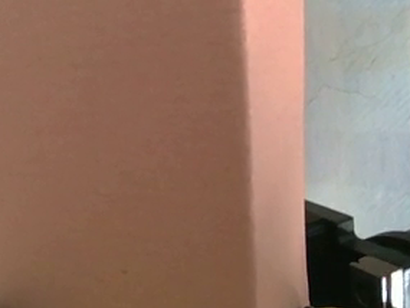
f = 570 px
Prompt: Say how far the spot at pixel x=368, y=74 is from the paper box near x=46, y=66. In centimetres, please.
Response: 37.0 cm

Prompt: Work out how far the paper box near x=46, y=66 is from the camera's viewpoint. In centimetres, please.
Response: 7.9 cm

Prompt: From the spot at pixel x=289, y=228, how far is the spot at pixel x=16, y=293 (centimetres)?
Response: 4.4 cm

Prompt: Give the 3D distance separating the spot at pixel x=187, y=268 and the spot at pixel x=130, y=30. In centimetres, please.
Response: 3.2 cm

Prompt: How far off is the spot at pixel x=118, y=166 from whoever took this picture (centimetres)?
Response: 7.6 cm

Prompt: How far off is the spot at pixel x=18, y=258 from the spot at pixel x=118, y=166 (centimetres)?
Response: 2.6 cm

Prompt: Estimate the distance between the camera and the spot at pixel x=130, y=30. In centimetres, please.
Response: 7.2 cm

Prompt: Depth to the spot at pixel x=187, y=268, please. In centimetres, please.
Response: 7.4 cm

